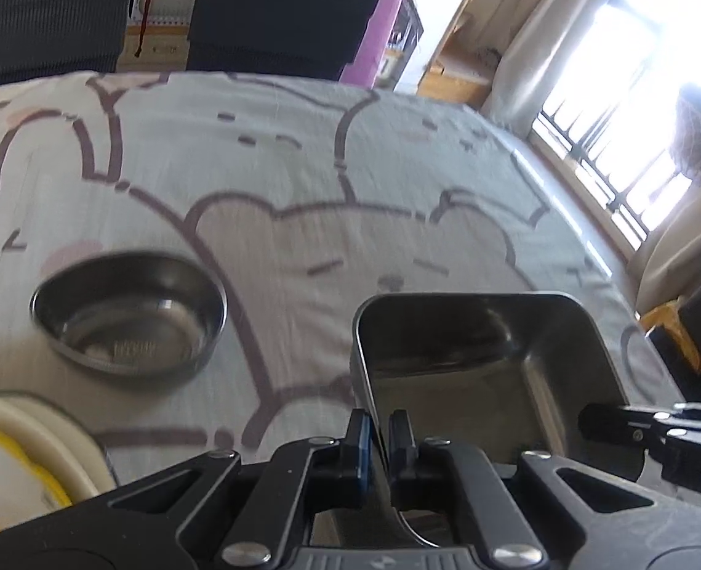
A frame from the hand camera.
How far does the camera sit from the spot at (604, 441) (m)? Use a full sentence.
In this image, the depth of the spot at (604, 441) is roughly 0.178 meters.
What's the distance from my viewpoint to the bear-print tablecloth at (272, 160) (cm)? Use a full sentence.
Seen from the camera, the bear-print tablecloth at (272, 160) lies at a depth of 42.6 centimeters.
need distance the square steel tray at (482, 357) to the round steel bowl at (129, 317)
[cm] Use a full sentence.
The square steel tray at (482, 357) and the round steel bowl at (129, 317) sit about 21.1 centimeters from each other.
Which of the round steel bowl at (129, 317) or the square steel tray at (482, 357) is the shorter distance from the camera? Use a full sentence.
Between the round steel bowl at (129, 317) and the square steel tray at (482, 357), the lens is nearest to the square steel tray.
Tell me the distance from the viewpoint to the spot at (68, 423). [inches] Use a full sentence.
The spot at (68, 423) appears at a camera distance of 7.3 inches.
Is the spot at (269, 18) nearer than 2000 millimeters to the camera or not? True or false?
True.
